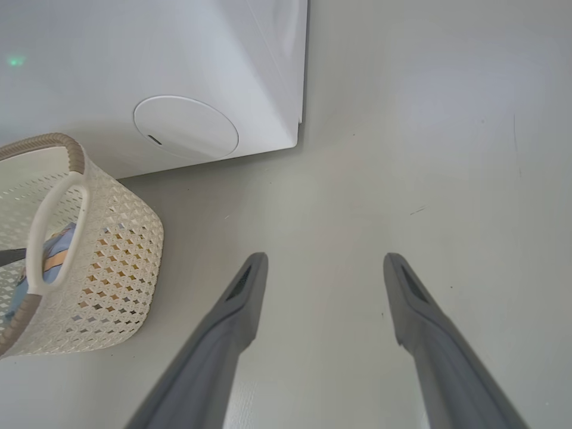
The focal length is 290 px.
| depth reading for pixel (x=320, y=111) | 375 millimeters |
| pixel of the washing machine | (x=113, y=59) |
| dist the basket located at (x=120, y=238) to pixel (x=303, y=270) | 188 millimeters |
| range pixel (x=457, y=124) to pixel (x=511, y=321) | 203 millimeters |
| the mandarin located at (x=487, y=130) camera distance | no mandarin in this image |
